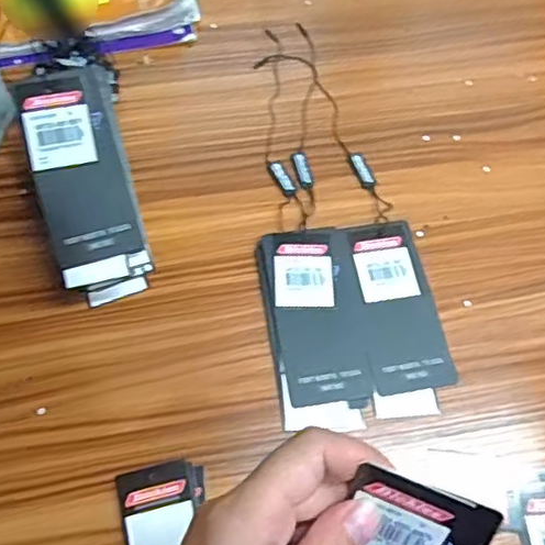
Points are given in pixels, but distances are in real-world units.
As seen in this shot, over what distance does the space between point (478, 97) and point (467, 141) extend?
42 millimetres

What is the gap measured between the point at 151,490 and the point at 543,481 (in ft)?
0.70

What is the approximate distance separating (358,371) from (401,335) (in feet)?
0.12

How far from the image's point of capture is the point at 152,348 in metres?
0.39

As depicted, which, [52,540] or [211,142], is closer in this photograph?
[52,540]

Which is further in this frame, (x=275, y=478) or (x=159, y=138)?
(x=159, y=138)

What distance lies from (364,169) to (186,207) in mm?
122

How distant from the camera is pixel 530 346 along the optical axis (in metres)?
0.40

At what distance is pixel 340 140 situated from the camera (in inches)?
18.01

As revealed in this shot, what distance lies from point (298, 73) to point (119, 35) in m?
0.14

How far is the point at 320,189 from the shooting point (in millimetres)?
439

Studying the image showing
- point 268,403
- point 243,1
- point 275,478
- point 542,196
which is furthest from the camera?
point 243,1

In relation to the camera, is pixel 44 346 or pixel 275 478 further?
pixel 44 346

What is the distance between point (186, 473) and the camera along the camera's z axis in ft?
1.18

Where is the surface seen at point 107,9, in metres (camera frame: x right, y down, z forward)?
(-0.124, -0.198, 0.480)

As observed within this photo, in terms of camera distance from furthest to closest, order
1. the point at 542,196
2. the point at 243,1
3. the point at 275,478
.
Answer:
the point at 243,1 > the point at 542,196 > the point at 275,478

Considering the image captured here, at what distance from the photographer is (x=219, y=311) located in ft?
1.33

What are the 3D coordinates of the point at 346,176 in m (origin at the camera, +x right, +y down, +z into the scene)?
(0.050, -0.066, 0.444)

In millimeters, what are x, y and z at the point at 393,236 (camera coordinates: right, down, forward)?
(78, -24, 422)

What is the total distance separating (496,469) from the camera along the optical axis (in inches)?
14.69

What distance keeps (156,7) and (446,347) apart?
12.42 inches

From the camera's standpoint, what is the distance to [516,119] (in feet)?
1.55

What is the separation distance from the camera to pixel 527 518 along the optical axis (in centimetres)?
36.2
